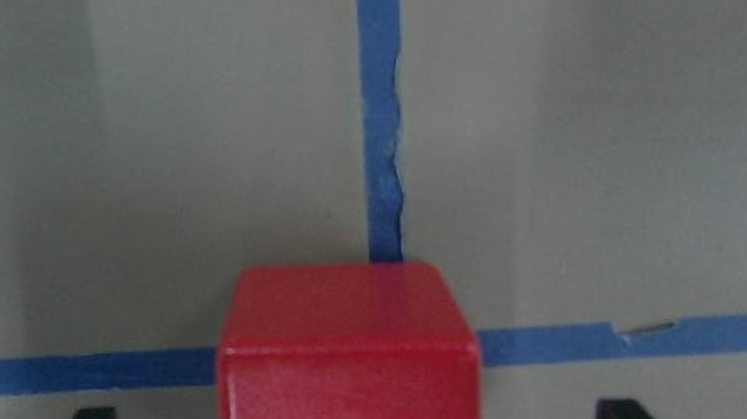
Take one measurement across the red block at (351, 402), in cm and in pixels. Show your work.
True span ≈ 4.8 cm
Edges: (220, 402), (479, 402)
Span in pixels = 479 - 220 = 259 px
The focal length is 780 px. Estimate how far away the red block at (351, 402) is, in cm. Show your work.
Distance from the camera = focal length × true span / span in pixels = 780 × 4.8 / 259 = 14.5 cm
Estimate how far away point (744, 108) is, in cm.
18.4
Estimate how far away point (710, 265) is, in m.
0.190
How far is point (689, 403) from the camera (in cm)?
19.6
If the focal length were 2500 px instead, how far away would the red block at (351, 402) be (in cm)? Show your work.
Distance from the camera = focal length × true span / span in pixels = 2500 × 4.8 / 259 = 46.3 cm
